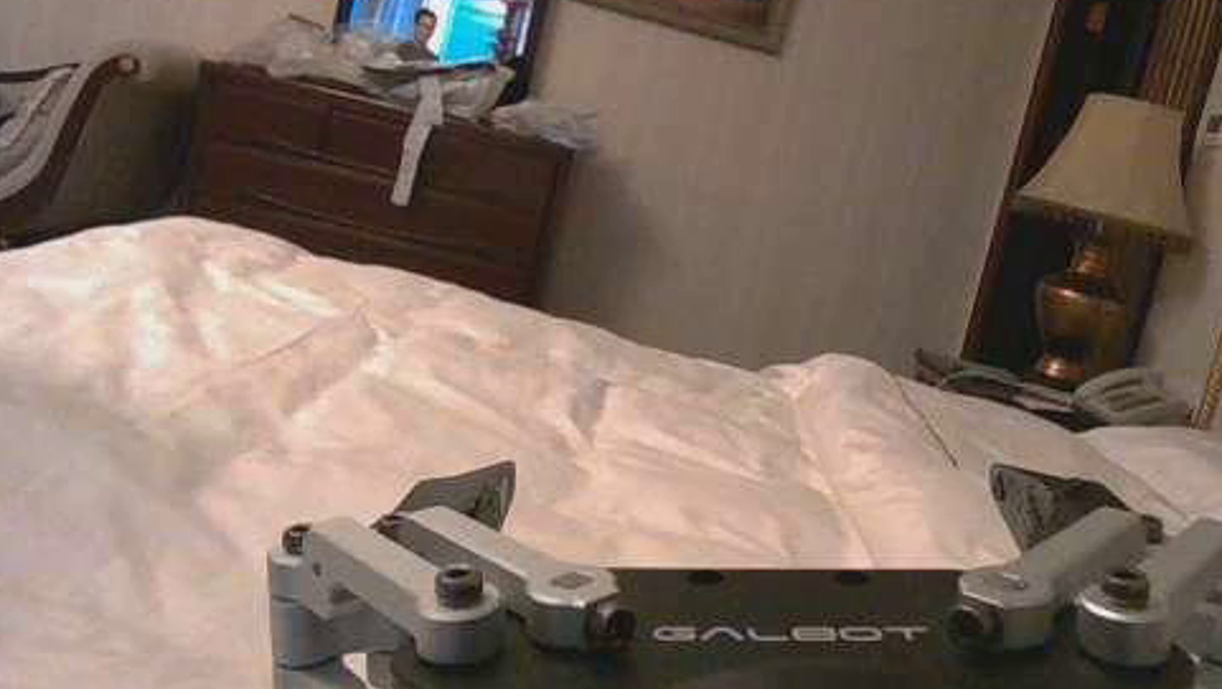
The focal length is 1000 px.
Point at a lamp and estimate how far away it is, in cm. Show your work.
Location: (1111, 176)
Edges: (1038, 306), (1182, 112)
Size in pixels = √((1182 − 1038)² + (306 − 112)²) = 242 px
Physical size ≈ 58.0 cm
Distance from the camera = focal length × physical size / size in pixels = 1000 × 58.0 / 242 = 239.7 cm
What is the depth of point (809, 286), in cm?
380.0
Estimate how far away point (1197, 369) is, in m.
2.338
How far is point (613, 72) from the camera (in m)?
3.656
